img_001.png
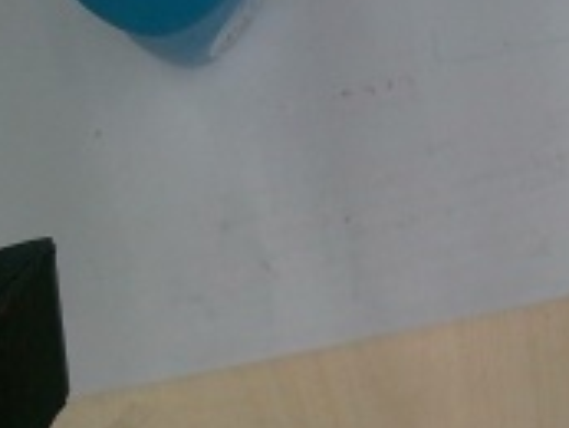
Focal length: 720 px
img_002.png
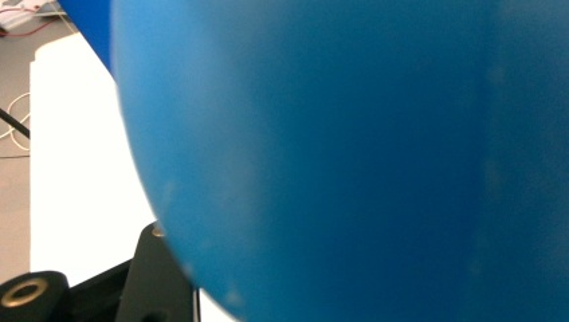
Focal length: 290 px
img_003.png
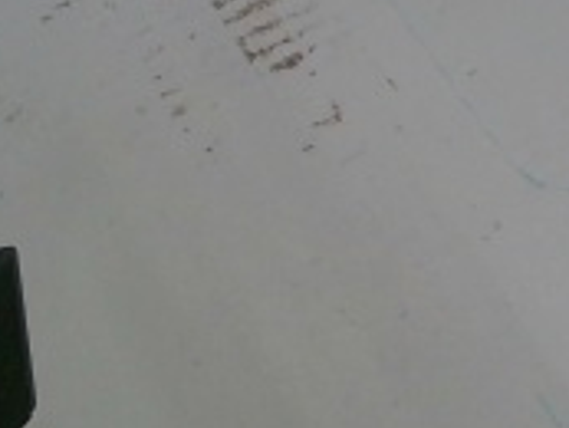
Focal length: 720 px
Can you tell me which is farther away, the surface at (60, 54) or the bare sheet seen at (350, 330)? the surface at (60, 54)
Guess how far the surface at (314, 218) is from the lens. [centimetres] 29.2cm
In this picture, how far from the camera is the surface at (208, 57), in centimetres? 32.0cm
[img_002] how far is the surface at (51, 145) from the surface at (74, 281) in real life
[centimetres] 19.0cm
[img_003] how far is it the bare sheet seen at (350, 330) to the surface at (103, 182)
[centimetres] 11.5cm
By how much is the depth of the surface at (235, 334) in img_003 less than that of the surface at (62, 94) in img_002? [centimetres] 14.9cm
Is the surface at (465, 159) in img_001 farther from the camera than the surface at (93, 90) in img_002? no
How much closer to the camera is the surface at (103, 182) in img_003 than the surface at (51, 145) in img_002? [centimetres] 7.0cm
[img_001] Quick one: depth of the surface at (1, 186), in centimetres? 32.5cm
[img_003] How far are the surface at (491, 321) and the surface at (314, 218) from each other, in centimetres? 8.1cm
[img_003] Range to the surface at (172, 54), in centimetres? 31.9cm
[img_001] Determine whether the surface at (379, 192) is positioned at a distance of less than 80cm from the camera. yes
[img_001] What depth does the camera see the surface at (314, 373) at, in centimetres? 34.6cm
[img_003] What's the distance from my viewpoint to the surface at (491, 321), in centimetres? 28.0cm
